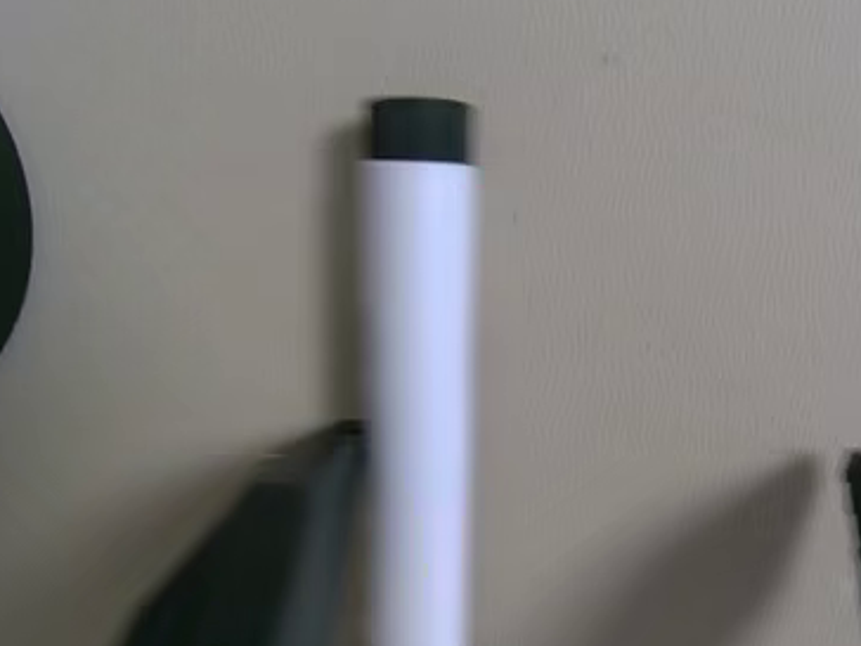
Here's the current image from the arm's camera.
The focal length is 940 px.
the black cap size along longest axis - 1.2 centimeters
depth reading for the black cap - 11.7 centimeters
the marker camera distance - 11.9 centimeters
